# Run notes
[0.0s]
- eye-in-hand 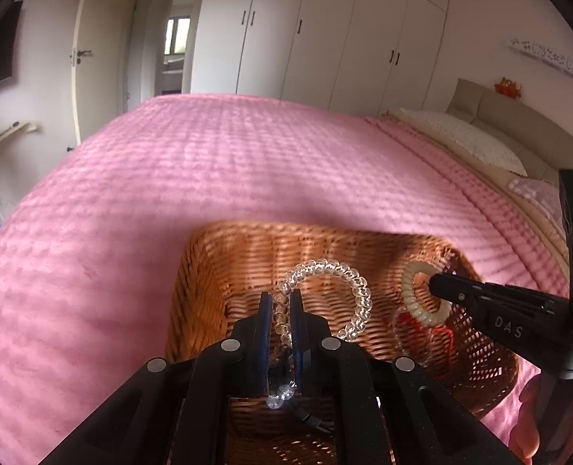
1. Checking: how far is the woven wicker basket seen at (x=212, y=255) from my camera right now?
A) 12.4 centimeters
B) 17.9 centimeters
B)
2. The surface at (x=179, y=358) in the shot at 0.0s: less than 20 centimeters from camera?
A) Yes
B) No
A)
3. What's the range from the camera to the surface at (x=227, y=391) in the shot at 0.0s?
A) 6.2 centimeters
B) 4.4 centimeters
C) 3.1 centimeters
A)
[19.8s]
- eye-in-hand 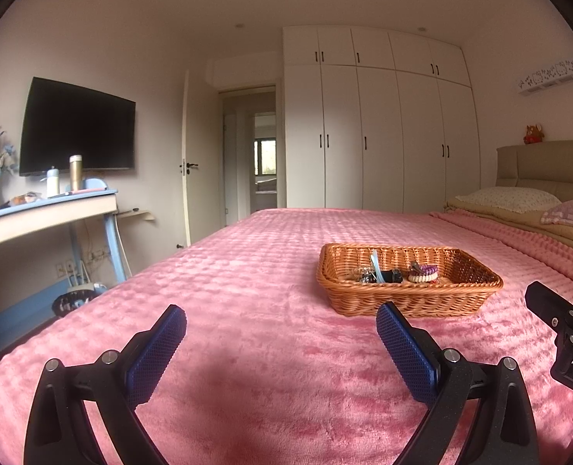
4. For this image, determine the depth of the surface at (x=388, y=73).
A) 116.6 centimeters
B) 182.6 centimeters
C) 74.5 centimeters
B)
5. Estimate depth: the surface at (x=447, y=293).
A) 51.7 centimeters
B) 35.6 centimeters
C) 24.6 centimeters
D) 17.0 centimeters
C)
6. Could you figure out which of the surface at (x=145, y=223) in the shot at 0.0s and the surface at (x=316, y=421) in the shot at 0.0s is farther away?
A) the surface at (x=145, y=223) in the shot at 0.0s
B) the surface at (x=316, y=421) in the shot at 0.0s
A)
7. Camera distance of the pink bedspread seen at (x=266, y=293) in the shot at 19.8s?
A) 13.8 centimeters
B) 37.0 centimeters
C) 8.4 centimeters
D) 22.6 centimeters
B)
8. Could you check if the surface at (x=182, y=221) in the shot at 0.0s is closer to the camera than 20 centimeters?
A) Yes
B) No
B)
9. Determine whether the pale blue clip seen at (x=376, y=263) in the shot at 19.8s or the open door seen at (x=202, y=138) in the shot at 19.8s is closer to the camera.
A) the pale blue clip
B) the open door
A)
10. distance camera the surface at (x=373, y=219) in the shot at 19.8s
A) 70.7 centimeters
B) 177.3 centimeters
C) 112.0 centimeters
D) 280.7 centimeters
C)
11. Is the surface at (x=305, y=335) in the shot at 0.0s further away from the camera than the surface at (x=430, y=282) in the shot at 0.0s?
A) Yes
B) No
B)
